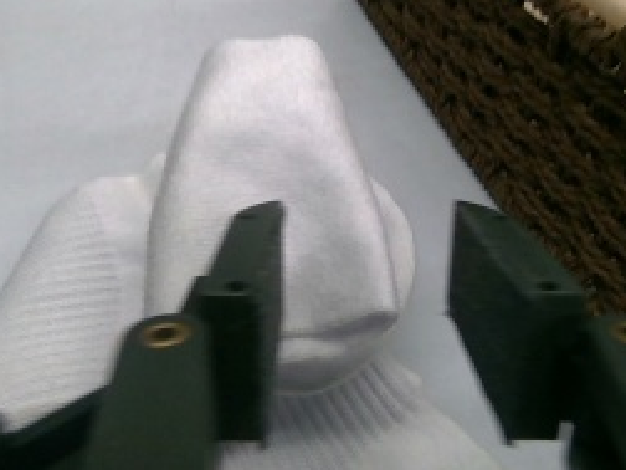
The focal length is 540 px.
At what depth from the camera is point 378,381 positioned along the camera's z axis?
14.6cm

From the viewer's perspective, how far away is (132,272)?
16.2 cm

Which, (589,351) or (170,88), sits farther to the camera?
(170,88)

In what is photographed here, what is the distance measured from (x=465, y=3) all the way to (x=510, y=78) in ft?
0.122

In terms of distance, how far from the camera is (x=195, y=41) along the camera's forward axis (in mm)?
253

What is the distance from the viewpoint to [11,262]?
17.4 centimetres

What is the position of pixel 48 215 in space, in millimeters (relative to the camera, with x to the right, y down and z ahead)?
(-87, -7, 178)

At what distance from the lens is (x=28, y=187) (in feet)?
0.631

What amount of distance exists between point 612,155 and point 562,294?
101mm

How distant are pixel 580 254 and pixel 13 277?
175 millimetres

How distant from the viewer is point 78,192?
0.180m

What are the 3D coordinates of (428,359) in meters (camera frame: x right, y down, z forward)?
(0.035, 0.038, 0.167)

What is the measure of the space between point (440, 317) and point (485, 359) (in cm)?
9.0

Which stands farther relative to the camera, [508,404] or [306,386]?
[306,386]

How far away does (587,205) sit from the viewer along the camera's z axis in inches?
6.47

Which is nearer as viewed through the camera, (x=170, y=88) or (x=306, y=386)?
(x=306, y=386)

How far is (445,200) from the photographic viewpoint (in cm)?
20.6
